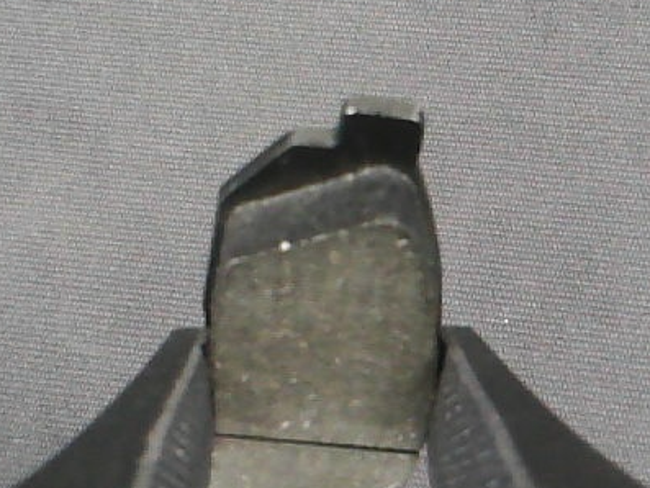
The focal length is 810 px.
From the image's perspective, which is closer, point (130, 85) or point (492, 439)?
point (492, 439)

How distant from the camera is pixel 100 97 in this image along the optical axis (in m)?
0.32

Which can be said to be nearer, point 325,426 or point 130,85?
point 325,426

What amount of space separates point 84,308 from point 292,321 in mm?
207

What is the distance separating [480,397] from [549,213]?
0.703 feet

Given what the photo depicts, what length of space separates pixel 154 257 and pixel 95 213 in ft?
0.10

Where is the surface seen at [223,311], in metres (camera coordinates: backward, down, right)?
(-0.117, 0.010, -0.014)

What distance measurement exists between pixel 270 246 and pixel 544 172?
8.21 inches

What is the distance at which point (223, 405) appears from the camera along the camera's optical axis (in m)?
0.12

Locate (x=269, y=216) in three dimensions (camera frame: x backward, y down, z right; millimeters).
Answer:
(-115, -4, -8)

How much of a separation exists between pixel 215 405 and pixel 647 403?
0.695 feet

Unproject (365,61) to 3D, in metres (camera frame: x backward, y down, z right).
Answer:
(-0.311, -0.071, 0.016)

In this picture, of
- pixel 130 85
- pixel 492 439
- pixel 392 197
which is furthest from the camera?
pixel 130 85

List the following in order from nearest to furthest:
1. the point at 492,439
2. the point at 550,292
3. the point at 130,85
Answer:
the point at 492,439
the point at 550,292
the point at 130,85

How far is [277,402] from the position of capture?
123 mm

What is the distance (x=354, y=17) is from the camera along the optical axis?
1.029ft

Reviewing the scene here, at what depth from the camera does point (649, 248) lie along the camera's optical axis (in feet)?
0.97

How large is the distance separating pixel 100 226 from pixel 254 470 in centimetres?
19.9

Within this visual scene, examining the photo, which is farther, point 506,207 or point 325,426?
point 506,207

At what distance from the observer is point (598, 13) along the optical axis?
12.10 inches

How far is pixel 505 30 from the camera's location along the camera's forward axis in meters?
0.31

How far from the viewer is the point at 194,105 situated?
0.31 meters

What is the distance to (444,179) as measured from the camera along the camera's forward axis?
0.993 feet
